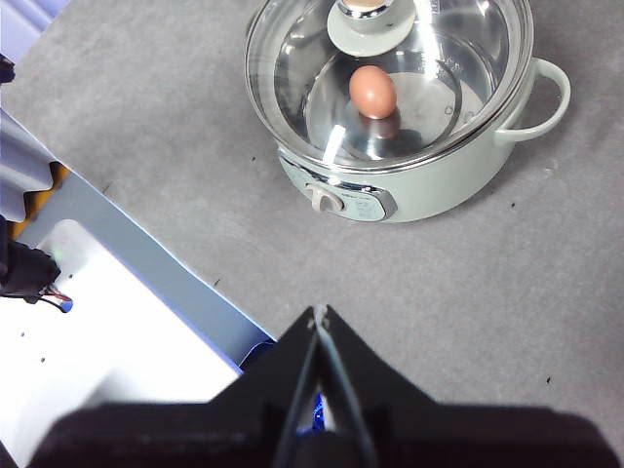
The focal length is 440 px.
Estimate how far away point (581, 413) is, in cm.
37.5
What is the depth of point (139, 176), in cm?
57.9
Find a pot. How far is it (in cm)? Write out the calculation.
Position in the image: (409, 186)
Edge pixels: (255, 111), (565, 111)
Span in pixels = 565 - 255 = 310 px
True span: about 25.0 cm
Depth = focal length * true span / span in pixels = 440 * 25.0 / 310 = 35.5 cm
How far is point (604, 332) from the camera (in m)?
0.388
